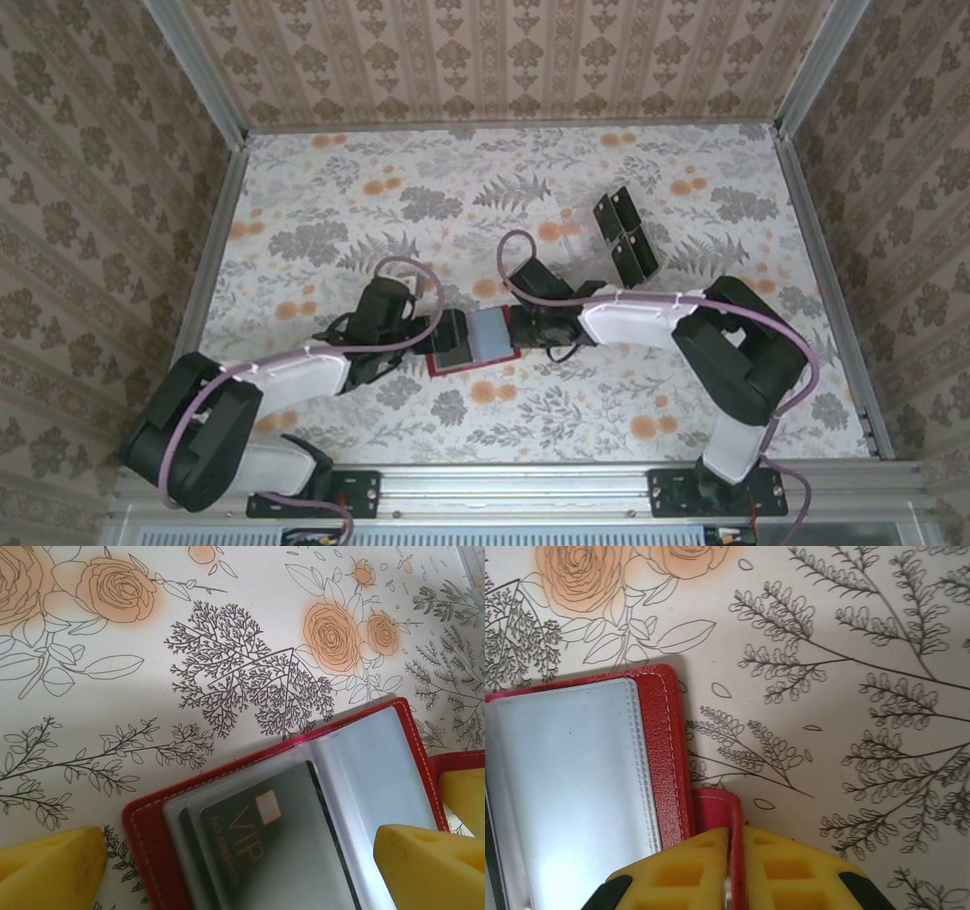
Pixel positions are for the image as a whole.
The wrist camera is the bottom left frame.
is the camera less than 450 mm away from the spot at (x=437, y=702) yes
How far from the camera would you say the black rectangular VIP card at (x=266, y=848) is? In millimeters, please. 112 mm
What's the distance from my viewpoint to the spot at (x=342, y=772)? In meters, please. 0.14 m
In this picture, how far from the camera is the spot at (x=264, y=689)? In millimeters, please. 134 mm
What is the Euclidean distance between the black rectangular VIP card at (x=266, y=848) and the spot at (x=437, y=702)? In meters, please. 0.16 m
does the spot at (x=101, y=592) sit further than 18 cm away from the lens no
